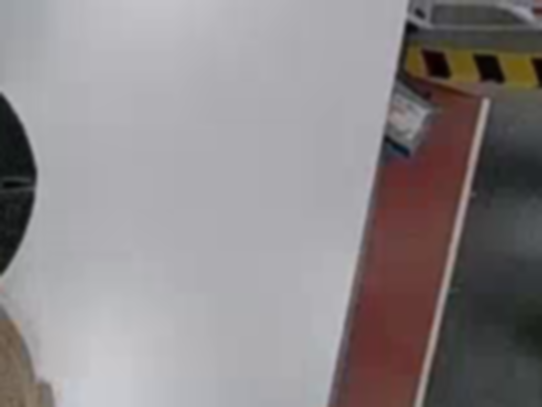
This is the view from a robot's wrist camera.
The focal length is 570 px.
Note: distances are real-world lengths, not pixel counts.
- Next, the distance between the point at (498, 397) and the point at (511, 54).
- It's about 10.5 feet.
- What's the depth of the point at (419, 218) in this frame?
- Looks like 8.4 feet.
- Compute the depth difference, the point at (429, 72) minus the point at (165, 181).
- The point at (429, 72) sits 5.8 feet further back.
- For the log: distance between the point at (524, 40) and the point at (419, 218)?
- Roughly 3.0 feet in a straight line.
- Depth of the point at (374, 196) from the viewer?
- 7.2 feet.
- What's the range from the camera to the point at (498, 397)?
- 14.2 feet, roughly.
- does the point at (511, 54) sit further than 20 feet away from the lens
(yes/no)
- No.
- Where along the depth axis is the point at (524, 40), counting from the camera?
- Maybe 6.2 feet.
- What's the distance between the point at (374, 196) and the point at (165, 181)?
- Close to 6.3 feet.
